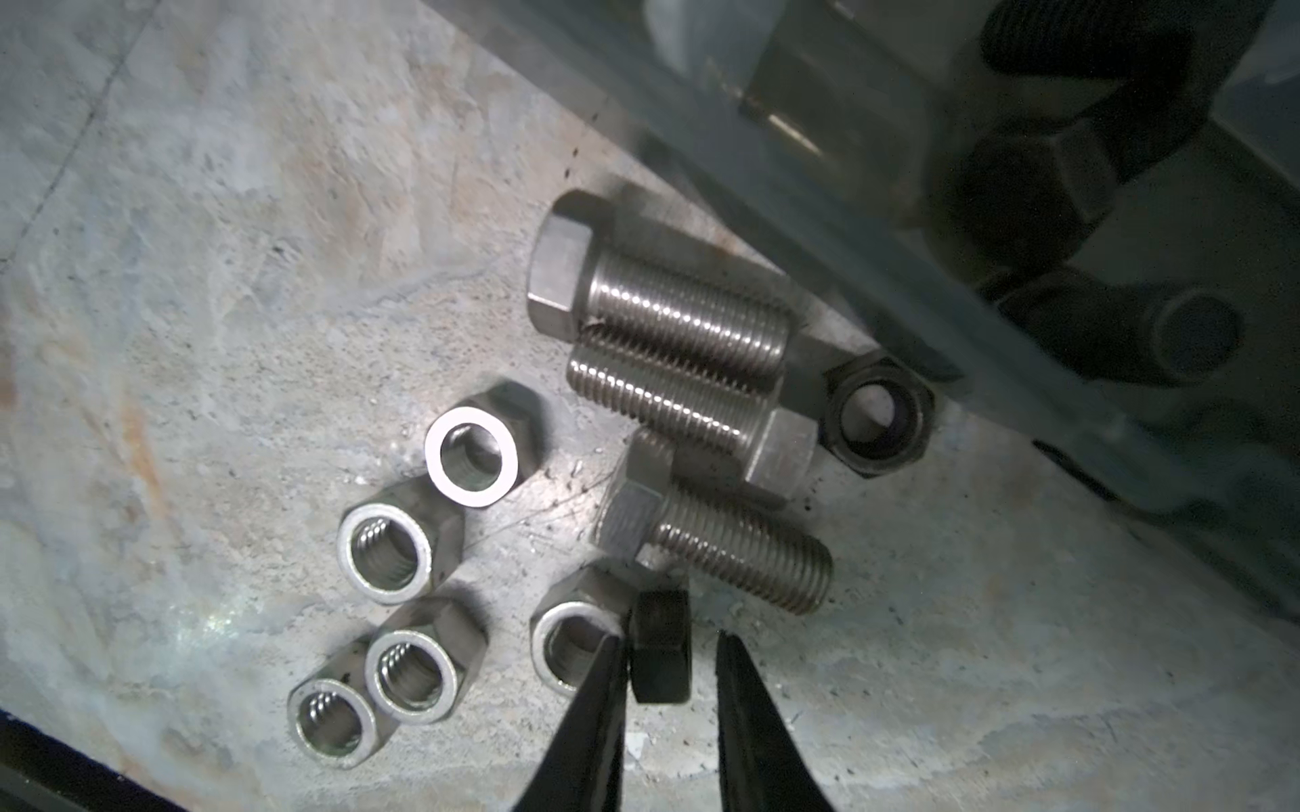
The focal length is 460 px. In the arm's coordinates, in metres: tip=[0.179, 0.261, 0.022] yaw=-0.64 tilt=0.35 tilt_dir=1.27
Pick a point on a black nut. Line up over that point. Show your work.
Black nut: at (659, 665)
Spot straight below the gripper: (660, 661)
Gap right in the image ≈ 0.000 m
Gap up in the image ≈ 0.000 m
Image right, in the arm's axes = (cos(yaw), sin(yaw)) = (cos(-0.64), sin(-0.64)) = (0.802, -0.597)
Image up, in the arm's axes = (-sin(yaw), cos(yaw)) = (0.597, 0.802)
Move = gap right × image right + gap up × image up = 0.000 × (0.802, -0.597) + 0.000 × (0.597, 0.802) = (0.000, 0.000) m
Goal = tip + move = (0.179, 0.261) + (0.000, 0.000) = (0.179, 0.261) m
Length of the move = √(0.000² + 0.000²) = 0.000 m
Lined up to begin with (within 0.02 m)? 0.000 < 0.02, so yes
